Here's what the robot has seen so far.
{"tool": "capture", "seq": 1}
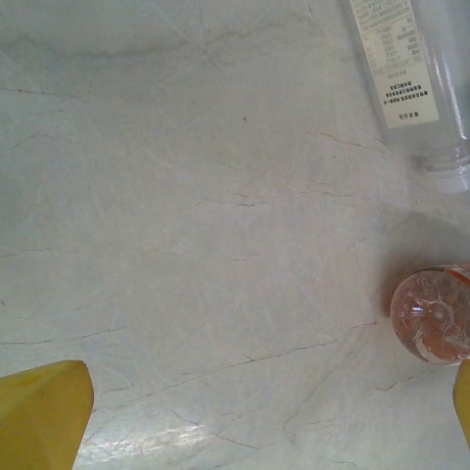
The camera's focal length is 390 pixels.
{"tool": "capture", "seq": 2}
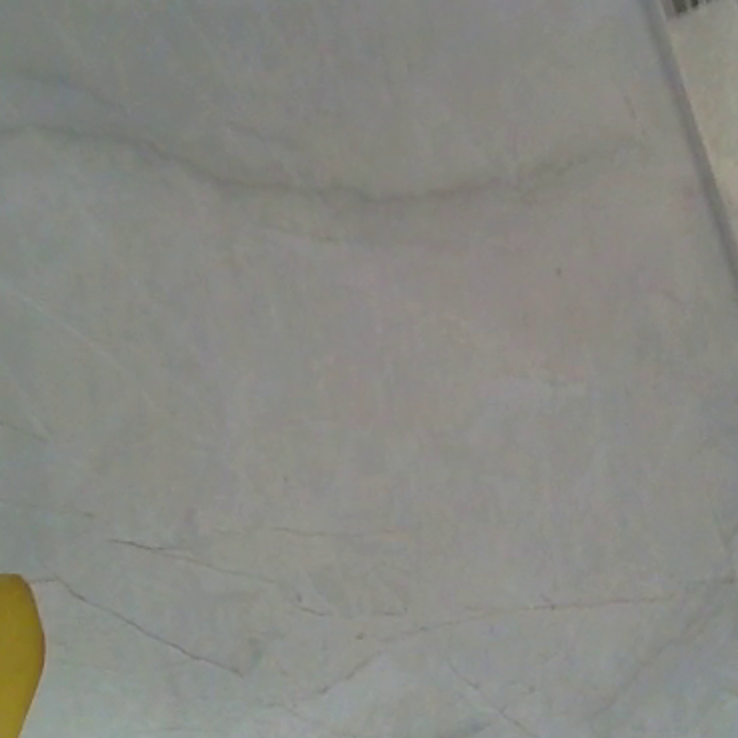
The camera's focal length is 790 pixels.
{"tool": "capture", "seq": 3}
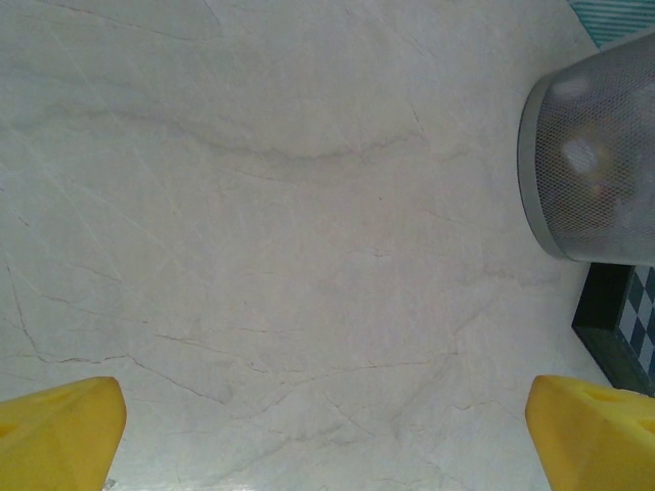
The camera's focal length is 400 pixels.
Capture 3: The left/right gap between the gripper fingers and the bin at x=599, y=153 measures 24 cm right.
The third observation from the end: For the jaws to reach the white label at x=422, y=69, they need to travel 8 cm right, 6 cm up and 14 cm forward.
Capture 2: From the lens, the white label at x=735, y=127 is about 30 cm away.
